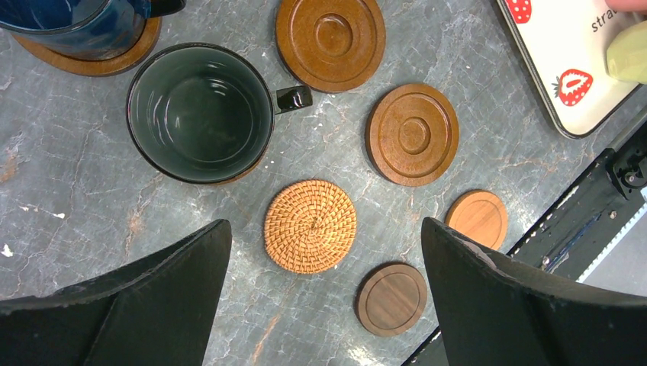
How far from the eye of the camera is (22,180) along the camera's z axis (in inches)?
10.48

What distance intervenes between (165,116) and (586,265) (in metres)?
0.572

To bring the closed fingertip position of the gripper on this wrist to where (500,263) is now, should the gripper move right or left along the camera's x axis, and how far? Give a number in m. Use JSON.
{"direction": "right", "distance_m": 0.050}

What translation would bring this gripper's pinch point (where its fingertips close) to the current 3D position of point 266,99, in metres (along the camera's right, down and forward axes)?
(-0.040, -0.076, 0.073)

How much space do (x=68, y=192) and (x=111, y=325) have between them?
27.5 centimetres

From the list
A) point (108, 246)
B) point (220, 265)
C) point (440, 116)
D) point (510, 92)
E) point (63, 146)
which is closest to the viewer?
point (220, 265)

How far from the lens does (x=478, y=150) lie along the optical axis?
39.2 cm

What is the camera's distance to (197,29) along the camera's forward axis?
288mm

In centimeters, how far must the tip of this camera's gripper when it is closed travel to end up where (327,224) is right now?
19.4

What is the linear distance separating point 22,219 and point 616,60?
2.127 ft

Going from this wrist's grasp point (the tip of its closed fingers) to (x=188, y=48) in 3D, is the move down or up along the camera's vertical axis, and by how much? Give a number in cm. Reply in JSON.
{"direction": "up", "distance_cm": 10.3}

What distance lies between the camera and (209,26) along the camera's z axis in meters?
0.290

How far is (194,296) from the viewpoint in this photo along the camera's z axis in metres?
0.107

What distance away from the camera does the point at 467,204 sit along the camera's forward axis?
0.389m

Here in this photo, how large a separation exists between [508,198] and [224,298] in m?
0.356

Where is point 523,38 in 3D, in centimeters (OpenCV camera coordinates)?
(22.9, -17.1, 38.4)

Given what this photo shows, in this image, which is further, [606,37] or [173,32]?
[606,37]

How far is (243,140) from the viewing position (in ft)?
0.975

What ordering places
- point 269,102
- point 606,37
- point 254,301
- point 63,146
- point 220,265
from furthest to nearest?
point 606,37 → point 254,301 → point 63,146 → point 269,102 → point 220,265

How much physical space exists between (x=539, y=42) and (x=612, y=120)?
0.172 metres

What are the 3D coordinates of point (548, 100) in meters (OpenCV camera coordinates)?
(0.263, -0.100, 0.390)

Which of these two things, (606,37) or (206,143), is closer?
(206,143)

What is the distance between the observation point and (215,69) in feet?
0.833

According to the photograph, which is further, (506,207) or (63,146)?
(506,207)

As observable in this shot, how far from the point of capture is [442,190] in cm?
38.5

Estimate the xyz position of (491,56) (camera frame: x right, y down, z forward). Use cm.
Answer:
(18.9, -14.8, 38.0)

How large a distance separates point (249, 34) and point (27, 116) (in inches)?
7.55
